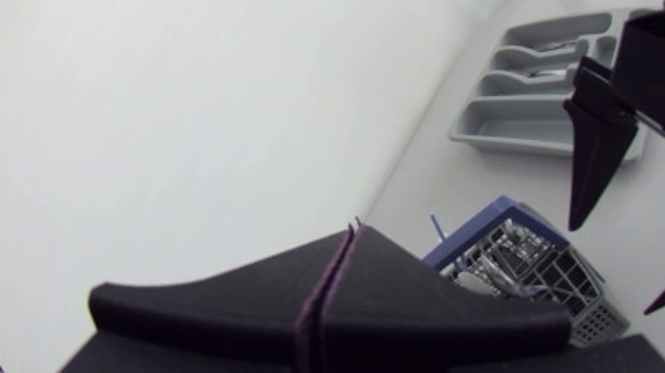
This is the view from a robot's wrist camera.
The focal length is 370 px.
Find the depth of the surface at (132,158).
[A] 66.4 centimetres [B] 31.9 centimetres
A

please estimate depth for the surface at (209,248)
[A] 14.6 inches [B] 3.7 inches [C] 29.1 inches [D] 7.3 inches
C

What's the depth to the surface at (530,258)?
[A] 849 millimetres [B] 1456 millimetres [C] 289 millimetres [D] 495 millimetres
C

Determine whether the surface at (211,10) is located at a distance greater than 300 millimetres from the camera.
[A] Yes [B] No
A

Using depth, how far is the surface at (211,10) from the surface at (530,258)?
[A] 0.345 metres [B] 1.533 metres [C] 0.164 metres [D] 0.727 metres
D

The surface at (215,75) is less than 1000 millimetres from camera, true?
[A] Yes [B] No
A

